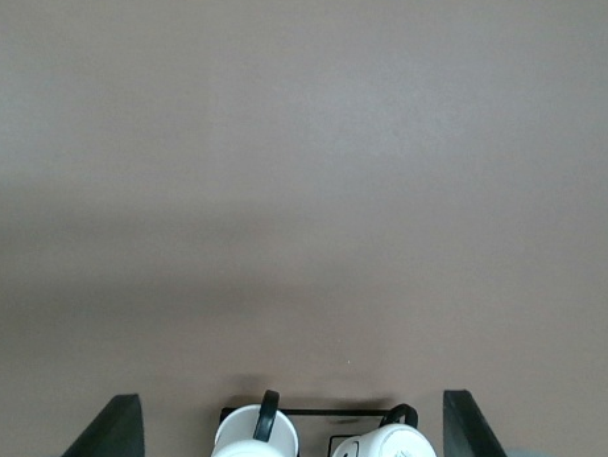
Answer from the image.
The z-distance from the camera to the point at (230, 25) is 58.4 cm.
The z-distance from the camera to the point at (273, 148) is 60.6 cm.
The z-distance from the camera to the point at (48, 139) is 60.4 cm.
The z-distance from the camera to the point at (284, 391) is 65.3 cm.
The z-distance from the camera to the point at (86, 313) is 63.6 cm.
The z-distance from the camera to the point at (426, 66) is 59.1 cm.
